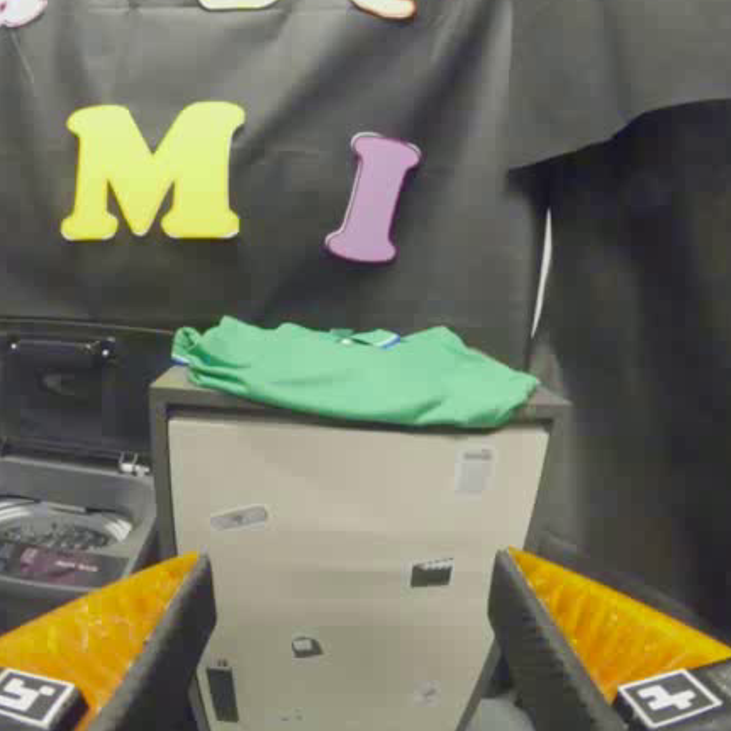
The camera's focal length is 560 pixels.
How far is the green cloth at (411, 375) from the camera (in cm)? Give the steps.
Real size: about 33.8 cm
Edges: (188, 365), (537, 382)
Size in the image = sqrt((537 - 188)^2 + (382 - 365)^2) = 349 px
Distance = focal length * real size / size in the image = 560 * 33.8 / 349 = 54.2 cm
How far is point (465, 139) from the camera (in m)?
1.082
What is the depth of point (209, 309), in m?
1.077
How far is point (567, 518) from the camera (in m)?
0.975
